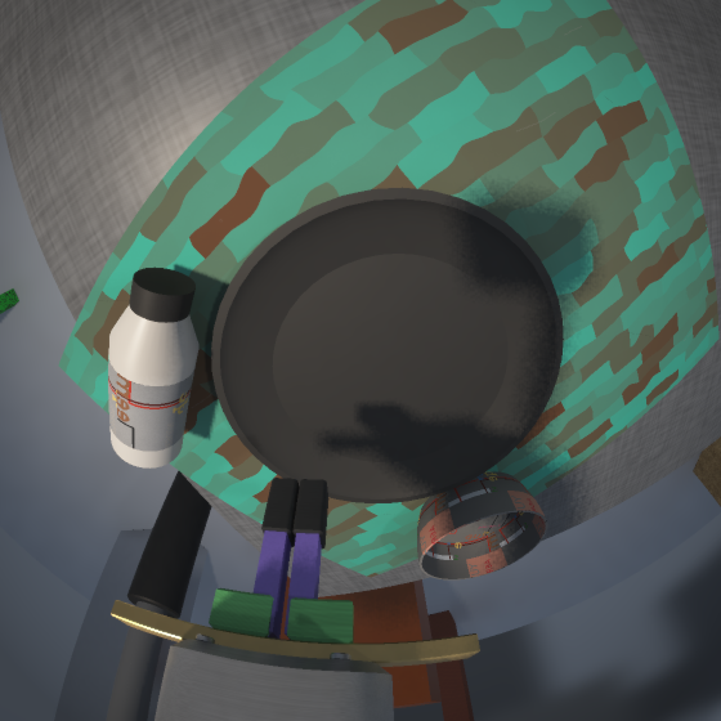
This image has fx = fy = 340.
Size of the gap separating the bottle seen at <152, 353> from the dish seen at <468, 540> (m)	0.17 meters
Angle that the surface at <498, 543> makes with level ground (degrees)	81 deg
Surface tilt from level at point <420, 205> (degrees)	31 deg
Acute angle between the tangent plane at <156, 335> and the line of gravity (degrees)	53 deg
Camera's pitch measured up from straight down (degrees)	29 deg
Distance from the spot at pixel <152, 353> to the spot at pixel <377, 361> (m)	0.11 meters
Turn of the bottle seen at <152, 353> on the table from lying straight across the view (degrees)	65 deg
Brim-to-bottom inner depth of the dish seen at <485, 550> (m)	0.04 meters
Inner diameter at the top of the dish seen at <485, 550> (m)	0.10 meters
